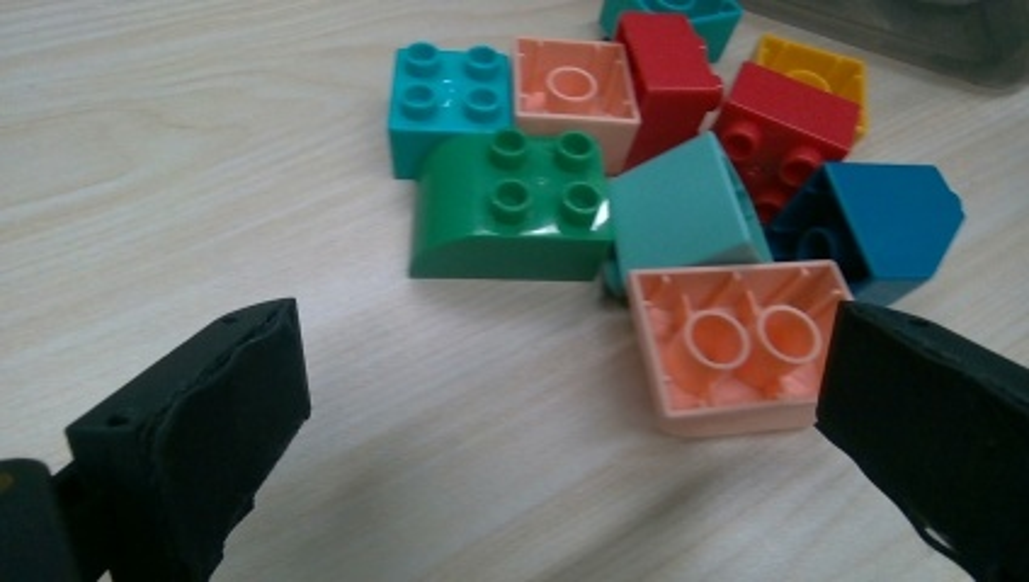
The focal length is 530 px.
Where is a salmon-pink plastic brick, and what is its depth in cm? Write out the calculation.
Position in the image: (734, 321)
Opposite edges: (738, 267), (747, 429)
Span in the image = √((747 - 738)² + (429 - 267)²) = 162 px
True span ≈ 3.5 cm
Distance = focal length × true span / span in the image = 530 × 3.5 / 162 = 11.5 cm
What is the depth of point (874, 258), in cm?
11.0
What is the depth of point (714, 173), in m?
0.119
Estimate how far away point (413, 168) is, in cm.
14.5
